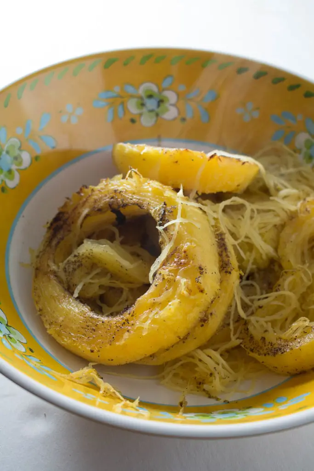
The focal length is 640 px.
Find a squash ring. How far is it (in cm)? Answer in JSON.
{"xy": [165, 285], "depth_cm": 32.4}
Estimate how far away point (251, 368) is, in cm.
35.9
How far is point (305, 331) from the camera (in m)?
0.337
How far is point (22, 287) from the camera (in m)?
0.370
